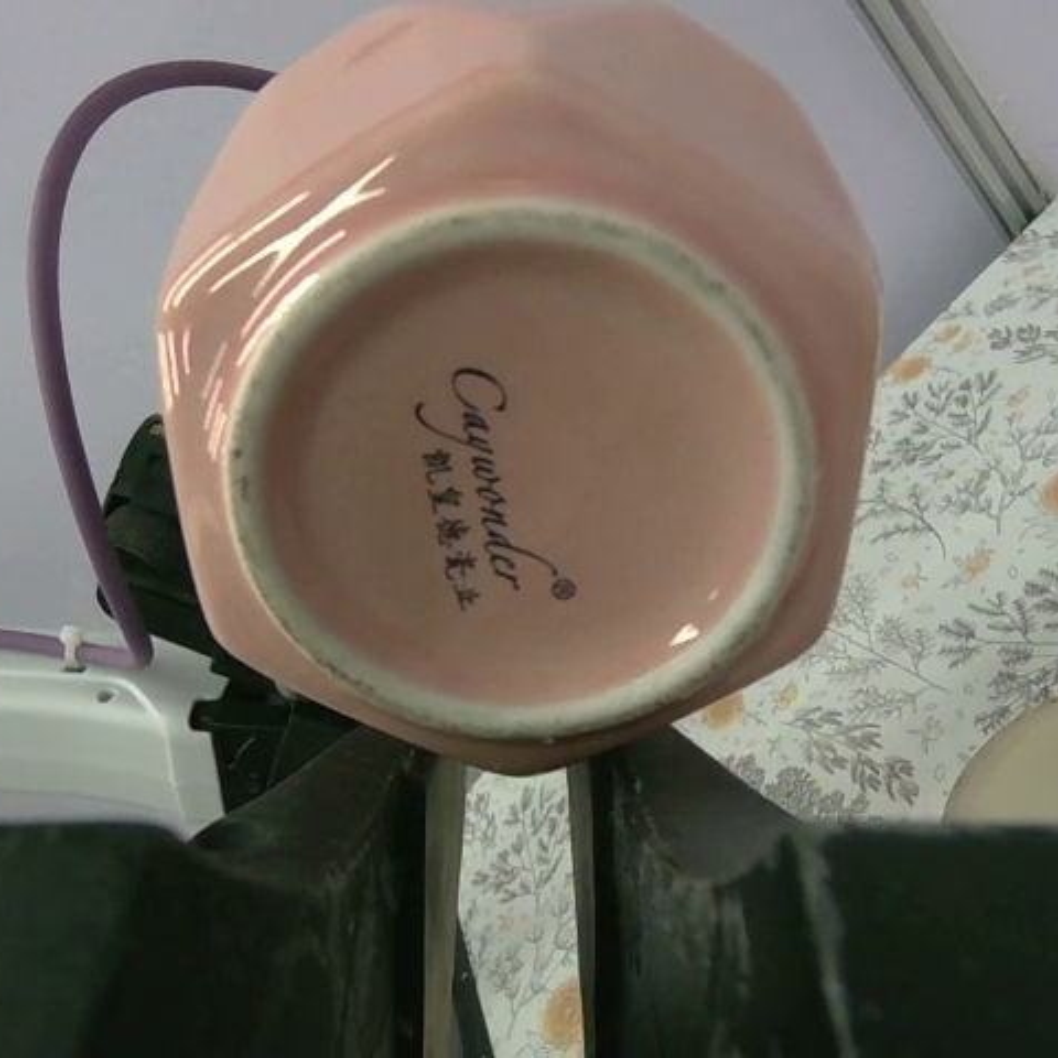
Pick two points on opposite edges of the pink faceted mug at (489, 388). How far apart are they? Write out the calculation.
Actual size ≈ 6.2 cm
Edges: (164, 392), (872, 384)
Size in pixels = √((872 − 164)² + (392 − 384)²) = 708 px
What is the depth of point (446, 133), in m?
0.078
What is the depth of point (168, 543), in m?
0.295
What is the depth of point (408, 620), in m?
0.085
